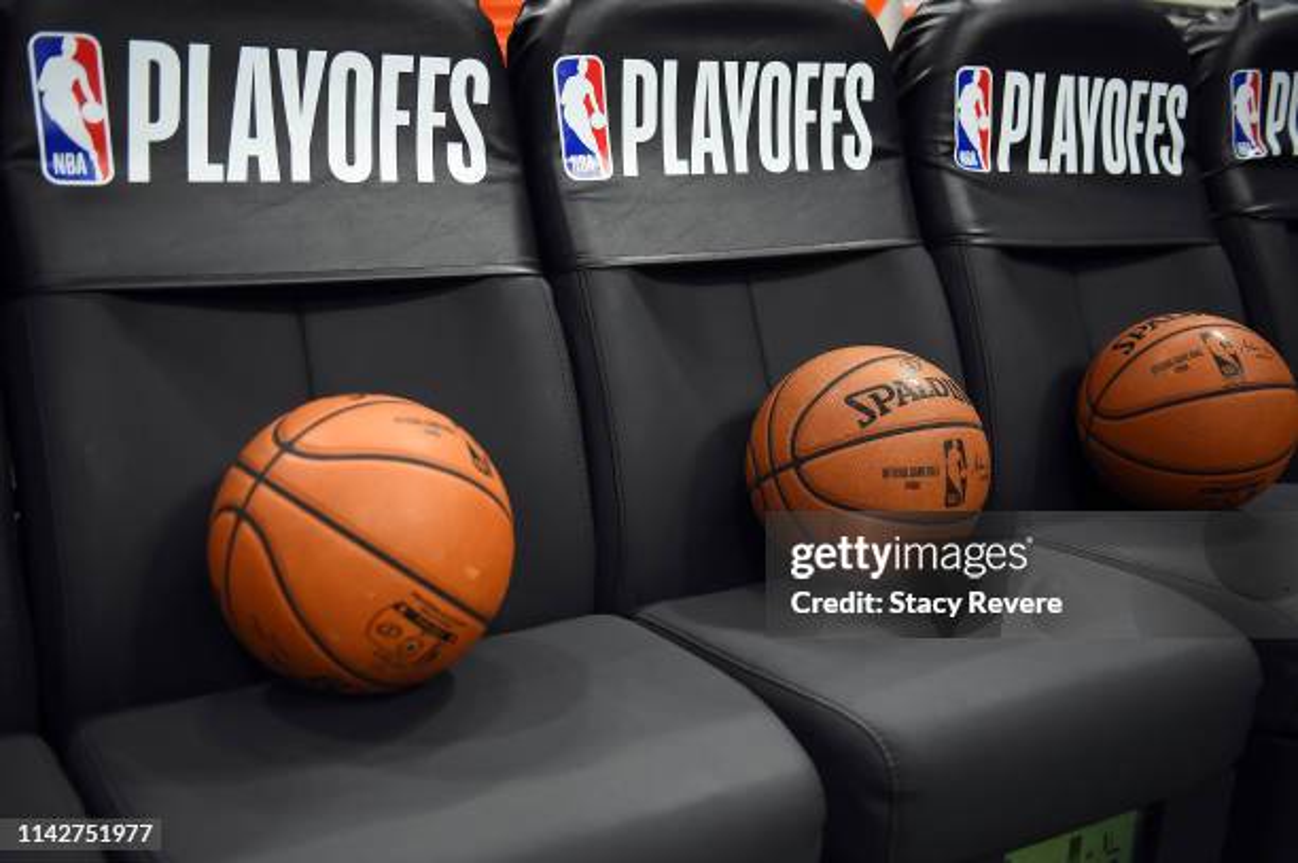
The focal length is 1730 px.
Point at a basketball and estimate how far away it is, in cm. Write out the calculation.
Position in the image: (361, 543)
Edge pixels: (217, 592), (507, 495)
Size in the image = √((507 − 217)² + (592 − 495)²) = 306 px
Actual size ≈ 24.0 cm
Depth = focal length × actual size / size in the image = 1730 × 24.0 / 306 = 135.7 cm
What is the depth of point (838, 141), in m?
1.919
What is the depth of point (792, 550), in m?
1.647
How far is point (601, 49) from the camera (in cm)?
175.6
